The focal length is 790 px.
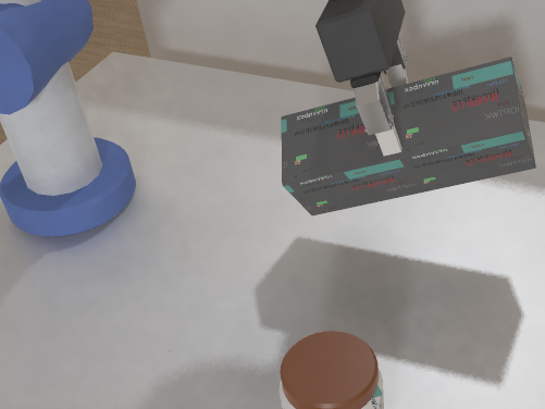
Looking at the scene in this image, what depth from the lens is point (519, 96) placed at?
65.1 cm

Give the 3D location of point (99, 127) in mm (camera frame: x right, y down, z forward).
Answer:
(-213, -94, 1002)

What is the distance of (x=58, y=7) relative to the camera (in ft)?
2.471

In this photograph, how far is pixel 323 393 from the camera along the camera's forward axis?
0.485 meters

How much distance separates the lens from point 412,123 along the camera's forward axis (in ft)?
2.203

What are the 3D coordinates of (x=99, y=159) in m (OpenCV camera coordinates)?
(-0.185, -0.048, 0.868)

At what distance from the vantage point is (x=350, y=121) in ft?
2.299

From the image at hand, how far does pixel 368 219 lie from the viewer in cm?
80.8

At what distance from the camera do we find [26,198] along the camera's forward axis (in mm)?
845

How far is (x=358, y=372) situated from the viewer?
1.621 ft

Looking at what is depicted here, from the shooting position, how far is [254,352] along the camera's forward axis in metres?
0.688
